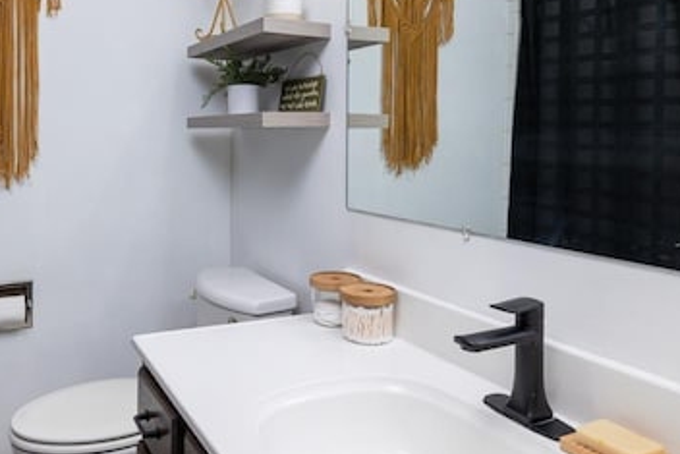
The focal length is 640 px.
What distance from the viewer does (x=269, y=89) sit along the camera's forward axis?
6.44 feet

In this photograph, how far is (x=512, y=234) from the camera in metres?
1.14

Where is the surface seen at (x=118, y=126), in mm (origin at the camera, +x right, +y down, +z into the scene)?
(-752, -341, 2089)

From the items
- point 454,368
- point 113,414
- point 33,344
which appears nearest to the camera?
point 454,368

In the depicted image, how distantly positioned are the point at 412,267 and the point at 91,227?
1.21m

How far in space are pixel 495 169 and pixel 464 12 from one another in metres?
0.32

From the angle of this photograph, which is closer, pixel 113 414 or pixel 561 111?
pixel 561 111

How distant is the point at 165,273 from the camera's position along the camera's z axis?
7.31 ft

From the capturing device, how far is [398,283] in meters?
1.43

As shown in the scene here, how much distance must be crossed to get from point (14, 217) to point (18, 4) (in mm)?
668

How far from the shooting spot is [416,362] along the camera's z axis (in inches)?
49.1

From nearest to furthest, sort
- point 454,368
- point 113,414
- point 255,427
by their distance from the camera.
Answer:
point 255,427 < point 454,368 < point 113,414

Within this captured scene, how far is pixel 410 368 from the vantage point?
3.98ft

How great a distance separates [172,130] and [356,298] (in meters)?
1.16

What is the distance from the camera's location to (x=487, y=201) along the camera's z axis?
1.19 meters

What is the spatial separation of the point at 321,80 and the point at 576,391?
1.03 m

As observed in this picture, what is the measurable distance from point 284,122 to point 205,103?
2.15ft

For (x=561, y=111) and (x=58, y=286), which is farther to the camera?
(x=58, y=286)

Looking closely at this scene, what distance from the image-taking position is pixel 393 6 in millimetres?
1449

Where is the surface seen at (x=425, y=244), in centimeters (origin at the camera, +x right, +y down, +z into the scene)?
(18, 3, 135)

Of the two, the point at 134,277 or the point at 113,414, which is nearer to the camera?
the point at 113,414

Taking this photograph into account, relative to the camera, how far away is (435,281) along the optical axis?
52.2 inches

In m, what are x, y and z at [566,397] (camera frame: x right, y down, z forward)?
(0.34, 0.26, 1.02)
